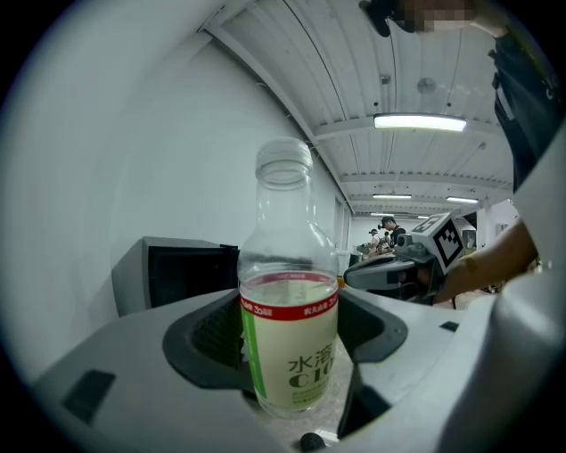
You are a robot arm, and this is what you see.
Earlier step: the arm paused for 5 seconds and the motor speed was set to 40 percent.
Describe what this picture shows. A clear bottle with a pale label stands close to the camera between the dark jaws of a gripper, in a white room with people and another marked device off to the right.
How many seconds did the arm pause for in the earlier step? The arm paused for 5 seconds.
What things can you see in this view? I can see a labelled bottle, a dark-fronted box-like object, a gripper device with a black-and-white marker, ceiling lights, and some people.
Compute the depth of pixel <299, 131> in camera coordinates. Measure in inches. No need to be exact. approx. 74 inches
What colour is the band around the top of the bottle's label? The band is red.
